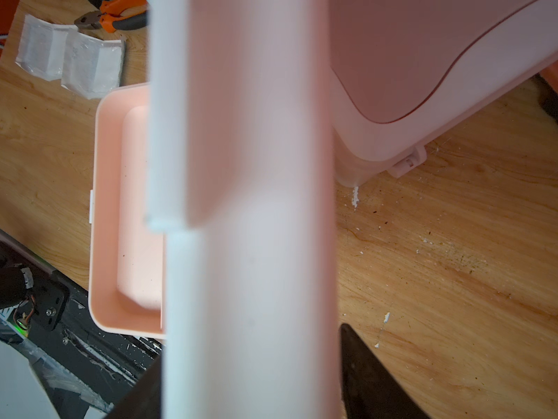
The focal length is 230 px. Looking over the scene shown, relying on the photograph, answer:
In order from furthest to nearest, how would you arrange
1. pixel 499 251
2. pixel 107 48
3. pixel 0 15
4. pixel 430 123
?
pixel 0 15, pixel 107 48, pixel 499 251, pixel 430 123

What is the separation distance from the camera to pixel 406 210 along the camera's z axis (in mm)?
290

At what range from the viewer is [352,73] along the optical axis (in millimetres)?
157

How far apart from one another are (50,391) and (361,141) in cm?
59.0

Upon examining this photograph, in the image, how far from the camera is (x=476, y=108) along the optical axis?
0.157m

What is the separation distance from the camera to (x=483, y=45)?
14.5cm

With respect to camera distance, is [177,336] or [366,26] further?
[366,26]

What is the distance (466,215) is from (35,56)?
73.6 cm

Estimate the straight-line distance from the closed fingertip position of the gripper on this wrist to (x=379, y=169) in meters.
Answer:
0.130

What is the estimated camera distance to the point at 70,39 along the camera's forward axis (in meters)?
0.393

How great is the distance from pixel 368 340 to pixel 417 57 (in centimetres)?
27.6

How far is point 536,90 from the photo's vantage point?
0.271 meters

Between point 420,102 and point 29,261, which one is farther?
point 29,261

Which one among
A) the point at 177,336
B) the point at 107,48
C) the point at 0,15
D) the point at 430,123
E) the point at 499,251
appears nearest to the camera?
the point at 177,336

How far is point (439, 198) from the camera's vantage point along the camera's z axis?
284 mm

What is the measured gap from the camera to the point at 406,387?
281 millimetres

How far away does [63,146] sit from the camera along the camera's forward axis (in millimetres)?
404

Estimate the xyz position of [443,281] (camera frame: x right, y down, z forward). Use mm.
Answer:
(187, 76, 280)

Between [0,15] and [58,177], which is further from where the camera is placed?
[0,15]

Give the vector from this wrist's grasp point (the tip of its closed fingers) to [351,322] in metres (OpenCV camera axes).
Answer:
(0.093, 0.080, 0.199)

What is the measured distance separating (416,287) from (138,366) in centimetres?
40.4

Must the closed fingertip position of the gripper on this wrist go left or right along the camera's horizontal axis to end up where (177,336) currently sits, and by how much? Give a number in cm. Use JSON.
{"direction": "left", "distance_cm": 2.0}

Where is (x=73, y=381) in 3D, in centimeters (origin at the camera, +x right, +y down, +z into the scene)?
(-33.8, 26.2, 37.0)

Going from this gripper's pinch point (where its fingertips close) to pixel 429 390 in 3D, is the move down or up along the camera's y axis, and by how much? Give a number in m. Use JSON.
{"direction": "down", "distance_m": 0.141}

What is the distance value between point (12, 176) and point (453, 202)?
28.97 inches

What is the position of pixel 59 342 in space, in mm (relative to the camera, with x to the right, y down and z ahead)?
(-370, 208, 377)

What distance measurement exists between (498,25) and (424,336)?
0.905 feet
